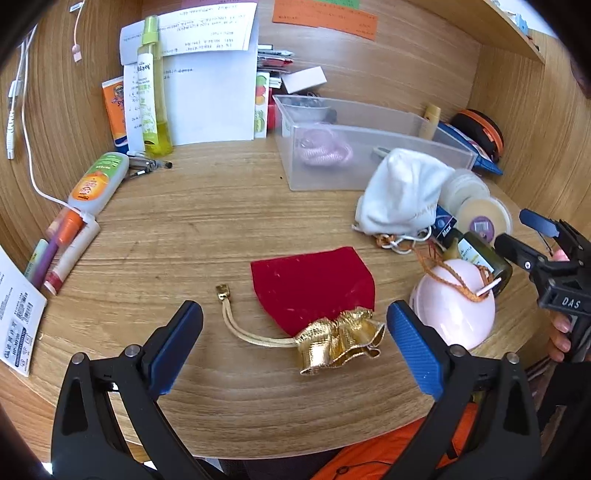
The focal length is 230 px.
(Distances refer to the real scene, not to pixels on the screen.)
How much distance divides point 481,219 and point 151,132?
0.407 metres

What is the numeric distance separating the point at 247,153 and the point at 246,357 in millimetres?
261

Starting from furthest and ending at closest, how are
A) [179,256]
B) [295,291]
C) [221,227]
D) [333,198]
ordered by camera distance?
1. [333,198]
2. [221,227]
3. [179,256]
4. [295,291]

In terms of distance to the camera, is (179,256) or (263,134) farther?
(263,134)

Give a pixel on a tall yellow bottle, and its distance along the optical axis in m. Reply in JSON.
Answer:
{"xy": [153, 96], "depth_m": 0.211}

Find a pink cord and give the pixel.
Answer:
[325, 150]

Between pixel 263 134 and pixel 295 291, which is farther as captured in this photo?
pixel 263 134

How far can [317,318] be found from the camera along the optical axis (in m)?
0.116

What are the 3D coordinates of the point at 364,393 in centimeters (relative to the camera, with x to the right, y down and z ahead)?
(3.8, 8.6, 10.1)

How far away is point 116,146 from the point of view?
256mm

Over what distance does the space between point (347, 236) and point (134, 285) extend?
0.574 feet

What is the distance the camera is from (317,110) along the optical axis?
12.28 inches

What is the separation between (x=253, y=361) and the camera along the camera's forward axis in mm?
111

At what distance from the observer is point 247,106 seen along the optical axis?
29.1 centimetres

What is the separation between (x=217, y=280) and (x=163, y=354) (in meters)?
0.084

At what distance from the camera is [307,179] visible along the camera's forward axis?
0.732ft

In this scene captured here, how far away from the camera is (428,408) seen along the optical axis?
90mm

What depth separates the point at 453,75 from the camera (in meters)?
0.354

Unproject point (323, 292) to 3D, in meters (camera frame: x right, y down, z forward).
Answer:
(0.017, 0.032, 0.132)

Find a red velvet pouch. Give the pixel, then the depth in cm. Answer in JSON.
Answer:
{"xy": [314, 284], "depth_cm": 13.8}
